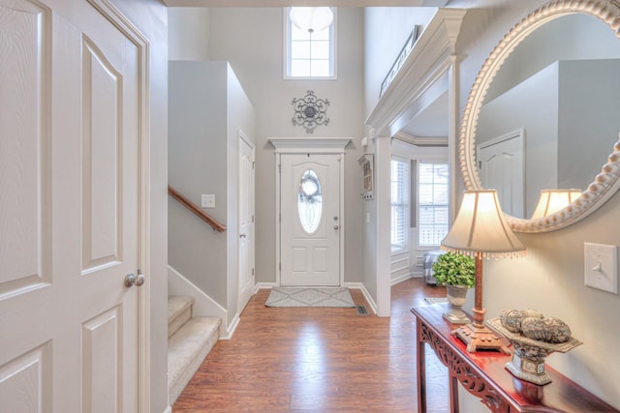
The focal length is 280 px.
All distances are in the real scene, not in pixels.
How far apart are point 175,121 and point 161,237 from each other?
1.54 meters

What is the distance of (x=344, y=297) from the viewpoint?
12.2 ft

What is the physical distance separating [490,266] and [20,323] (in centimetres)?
165

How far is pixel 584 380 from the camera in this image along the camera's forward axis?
77 centimetres

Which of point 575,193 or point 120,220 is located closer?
point 575,193

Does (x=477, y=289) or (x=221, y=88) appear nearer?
(x=477, y=289)

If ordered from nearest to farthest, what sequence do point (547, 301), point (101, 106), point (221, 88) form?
point (547, 301), point (101, 106), point (221, 88)

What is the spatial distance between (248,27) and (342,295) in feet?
13.7

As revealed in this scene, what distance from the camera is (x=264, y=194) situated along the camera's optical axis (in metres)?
4.23

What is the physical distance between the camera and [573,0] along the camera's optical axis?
767 millimetres

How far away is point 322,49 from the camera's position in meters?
4.33

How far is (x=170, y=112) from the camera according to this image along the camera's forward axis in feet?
8.51

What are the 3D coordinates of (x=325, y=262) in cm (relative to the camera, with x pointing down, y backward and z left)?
(86, -425, -23)

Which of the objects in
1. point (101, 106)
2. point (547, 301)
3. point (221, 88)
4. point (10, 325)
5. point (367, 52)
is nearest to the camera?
point (10, 325)

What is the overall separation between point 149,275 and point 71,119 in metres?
0.77

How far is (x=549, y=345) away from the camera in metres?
0.71

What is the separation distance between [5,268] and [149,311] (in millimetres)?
717

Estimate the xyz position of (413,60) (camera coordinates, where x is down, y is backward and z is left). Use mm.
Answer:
(-871, -1659, -615)

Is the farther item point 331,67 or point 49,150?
point 331,67

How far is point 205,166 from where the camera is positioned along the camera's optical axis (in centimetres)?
262

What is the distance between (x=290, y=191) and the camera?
13.9 feet

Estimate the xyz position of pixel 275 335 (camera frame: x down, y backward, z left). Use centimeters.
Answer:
(123, -266, 33)

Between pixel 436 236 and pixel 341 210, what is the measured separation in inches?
79.6
